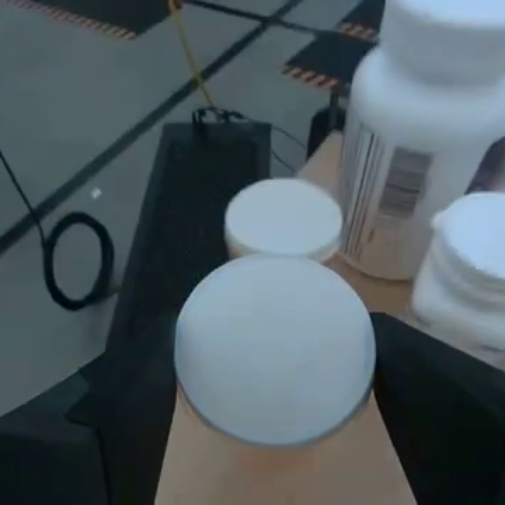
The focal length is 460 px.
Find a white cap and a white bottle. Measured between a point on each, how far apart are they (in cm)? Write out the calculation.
White cap: at (274, 327), depth ≈ 10.0 cm
White bottle: at (439, 83), depth ≈ 15.6 cm
Difference across the image ≈ 9.8 cm
Depth difference = 15.6 - 10.0 = 5.6 cm
Distance = sqrt(difference across the image^2 + depth difference^2) = sqrt(9.8^2 + 5.6^2) = 11.3 cm
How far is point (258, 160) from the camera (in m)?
0.931
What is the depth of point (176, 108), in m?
2.029
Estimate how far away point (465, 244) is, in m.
0.143
